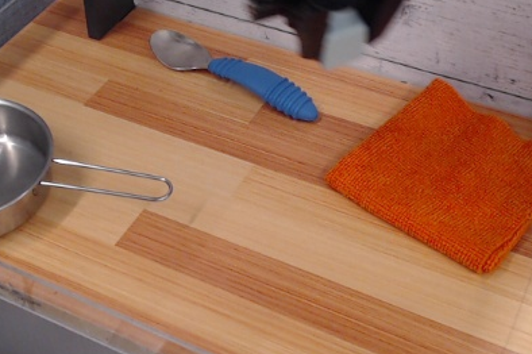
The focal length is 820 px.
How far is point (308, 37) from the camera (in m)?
0.399
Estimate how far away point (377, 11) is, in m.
0.413
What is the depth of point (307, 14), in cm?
38.0
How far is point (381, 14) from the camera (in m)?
0.409
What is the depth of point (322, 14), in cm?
38.4
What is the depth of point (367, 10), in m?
0.424
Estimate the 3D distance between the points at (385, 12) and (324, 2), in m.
0.041
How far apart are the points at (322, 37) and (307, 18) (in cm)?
2.5
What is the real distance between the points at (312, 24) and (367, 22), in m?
0.052
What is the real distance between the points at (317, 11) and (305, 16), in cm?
0.6
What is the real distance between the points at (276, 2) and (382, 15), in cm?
6.1
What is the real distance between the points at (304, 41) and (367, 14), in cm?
4.4
